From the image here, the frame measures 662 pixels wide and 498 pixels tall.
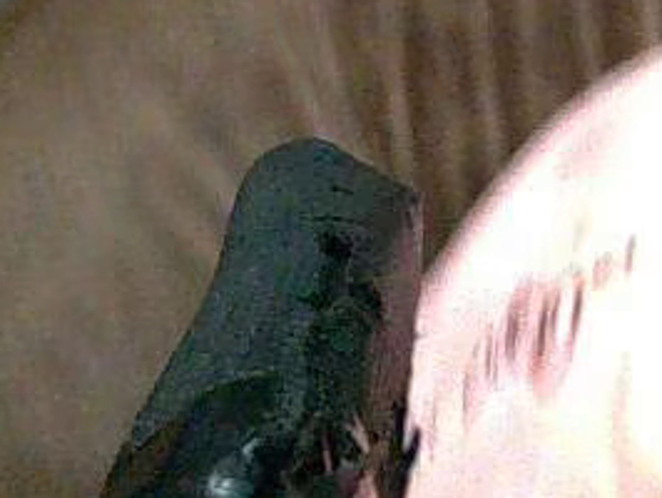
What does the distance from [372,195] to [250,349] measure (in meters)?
0.02

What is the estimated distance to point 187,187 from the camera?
56.2cm

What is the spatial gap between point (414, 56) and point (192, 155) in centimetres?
13.0

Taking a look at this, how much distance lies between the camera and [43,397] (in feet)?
1.80

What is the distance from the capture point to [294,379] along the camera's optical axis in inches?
2.64

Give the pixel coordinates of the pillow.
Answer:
(638, 262)

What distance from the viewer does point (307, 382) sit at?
67 millimetres

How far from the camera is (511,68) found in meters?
0.54

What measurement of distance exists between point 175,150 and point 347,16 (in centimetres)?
11.6

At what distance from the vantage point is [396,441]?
0.242ft

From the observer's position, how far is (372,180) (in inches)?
3.52

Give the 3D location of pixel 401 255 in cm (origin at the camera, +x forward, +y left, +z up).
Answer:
(8.2, -0.6, 0.0)

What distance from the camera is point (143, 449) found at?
0.07 m

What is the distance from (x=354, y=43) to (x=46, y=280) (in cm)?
19.6

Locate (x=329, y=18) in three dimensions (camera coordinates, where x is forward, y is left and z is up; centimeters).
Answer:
(55.1, 0.1, 12.6)
